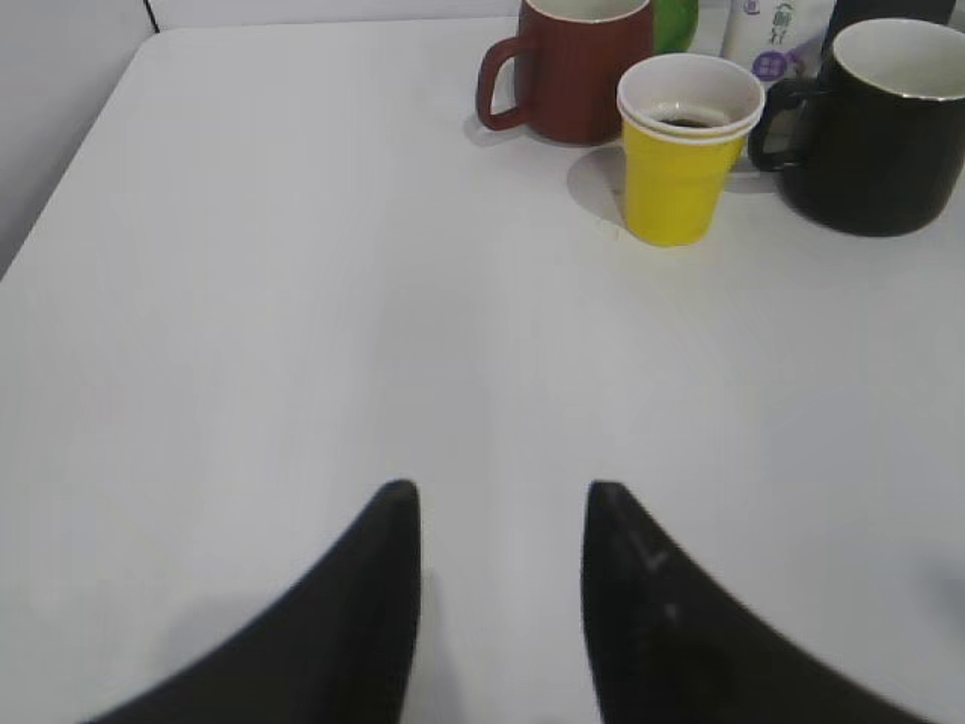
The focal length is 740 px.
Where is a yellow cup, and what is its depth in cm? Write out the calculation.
Location: (679, 169)
Opposite edges: (691, 62), (691, 243)
Apparent size = 243 - 62 = 181 px
Physical size: about 9.5 cm
Distance = focal length * physical size / apparent size = 740 * 9.5 / 181 = 38.8 cm
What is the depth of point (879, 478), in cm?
31.4
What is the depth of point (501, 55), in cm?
44.3
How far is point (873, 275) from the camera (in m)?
0.396
